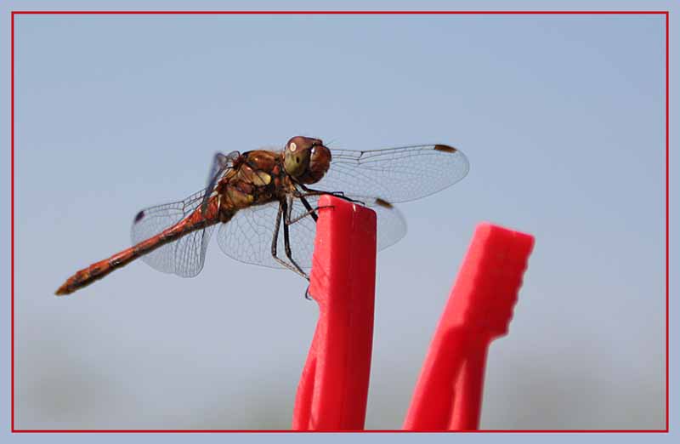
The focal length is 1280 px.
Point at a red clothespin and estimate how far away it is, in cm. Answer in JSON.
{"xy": [340, 320], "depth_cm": 15.8}
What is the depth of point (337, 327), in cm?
15.8
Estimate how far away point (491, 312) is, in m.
0.15
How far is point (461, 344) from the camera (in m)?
0.16
